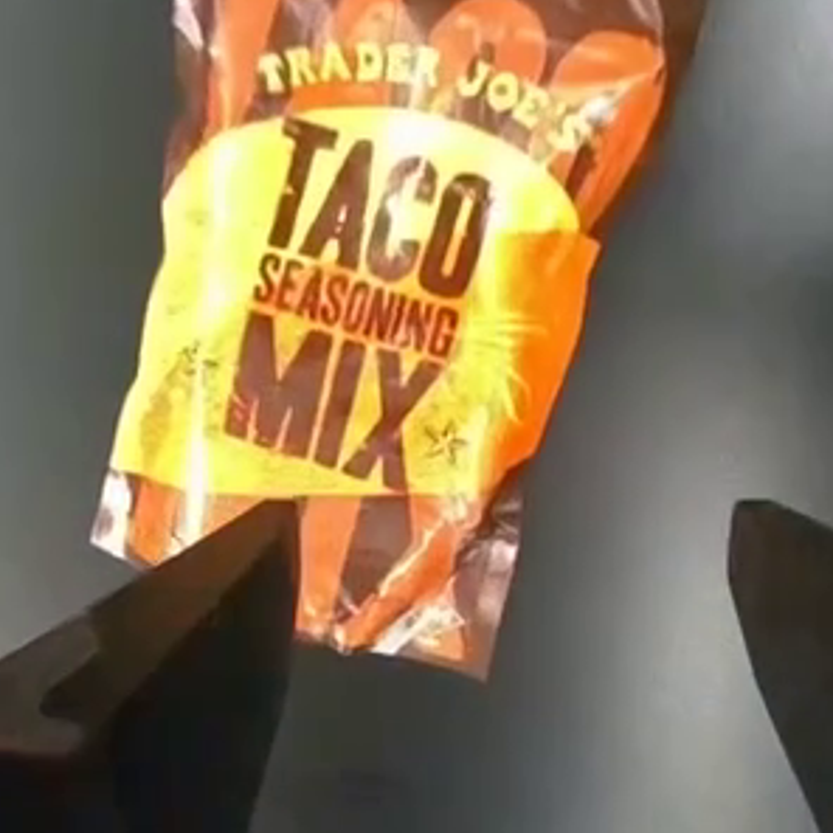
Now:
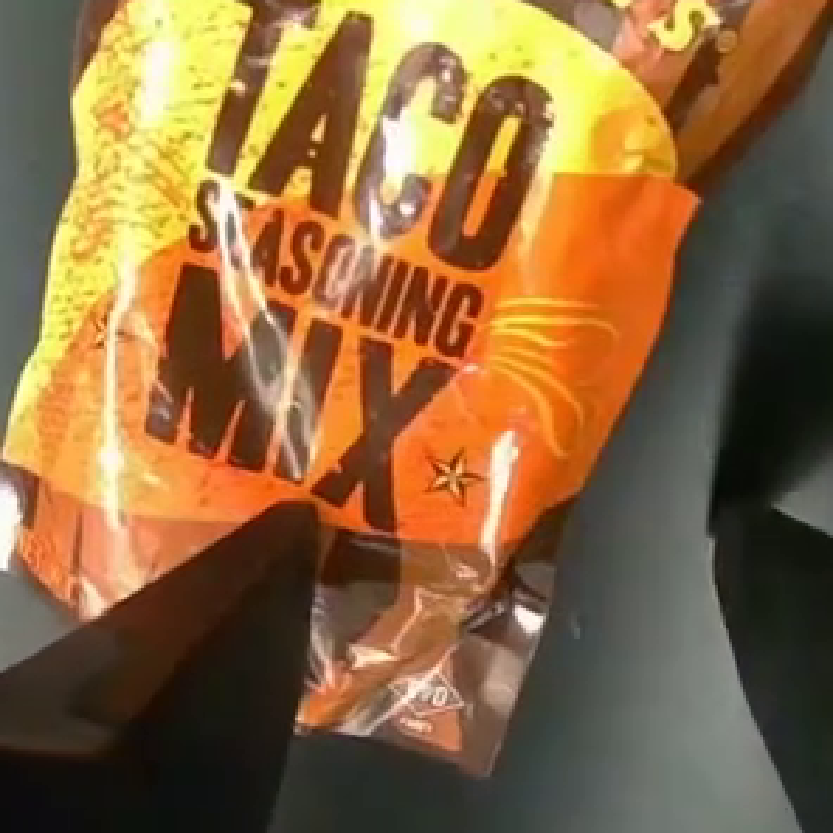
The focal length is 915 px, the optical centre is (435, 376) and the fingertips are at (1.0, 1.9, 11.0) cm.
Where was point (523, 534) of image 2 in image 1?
[497, 484]
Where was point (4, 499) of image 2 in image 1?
[113, 497]
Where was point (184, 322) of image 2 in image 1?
[250, 351]
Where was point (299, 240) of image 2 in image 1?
[332, 287]
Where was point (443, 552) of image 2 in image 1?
[441, 501]
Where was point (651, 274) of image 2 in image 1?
[570, 294]
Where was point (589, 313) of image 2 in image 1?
[529, 322]
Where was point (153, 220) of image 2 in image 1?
[228, 284]
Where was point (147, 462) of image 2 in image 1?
[225, 454]
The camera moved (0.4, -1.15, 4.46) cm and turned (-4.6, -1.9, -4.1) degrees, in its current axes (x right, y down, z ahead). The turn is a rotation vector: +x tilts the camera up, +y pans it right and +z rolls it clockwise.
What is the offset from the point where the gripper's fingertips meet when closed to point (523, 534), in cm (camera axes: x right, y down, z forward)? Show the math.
Match in image 1: (497, 484)
Lens distortion: small
With the camera's turn undone = (497, 484) rotated by (4.6, 1.9, 4.1) degrees = (522, 416)
Shift in y = 416 - 534 = -118 px
Pixels from centre = 416 - 376 = 40 px
Depth = (focal length * move down - pixels from centre * move ahead) / shift = (915 * (-1.15) - 40 * 4.46) / (-118) = (-1052.25 - 178.4) / (-118) = -1230.65 / (-118) = 10.4 cm
Right of the camera = (x - centre x) * depth / focal length = (523 - 435) * 10.4 / 915 = 1.0 cm
Down from the camera = (y - centre y) * depth / focal length = (534 - 376) * 10.4 / 915 = 1.8 cm
From the fingertips = (right, down, depth) - fingertips = (1.0, 1.8, 10.4) - (1.0, 1.9, 11.0) = (0.0, -0.1, -0.6) cm
Is that point where the fingertips would close? yes
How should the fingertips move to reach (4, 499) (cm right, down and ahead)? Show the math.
Match in image 1: (113, 497)
Lens distortion: small
With the camera's turn undone = (113, 497) rotated by (4.6, 1.9, 4.1) degrees = (144, 400)
Shift in x = 144 - 4 = 140 px
Pixels from centre = 144 - 435 = -291 px
Depth = (focal length * move right - pixels from centre * move ahead) / shift = (915 * 0.4 - (-291) * 4.46) / 140 = (366 - (-1297.86)) / 140 = 1663.86 / 140 = 11.9 cm
Right of the camera = (x - centre x) * depth / focal length = (4 - 435) * 11.9 / 915 = -5.6 cm
Down from the camera = (y - centre y) * depth / focal length = (499 - 376) * 11.9 / 915 = 1.6 cm
From the fingertips = (right, down, depth) - fingertips = (-5.6, 1.6, 11.9) - (1.0, 1.9, 11.0) = (-6.6, -0.3, 0.9) cm
Is that point where the fingertips would close? no
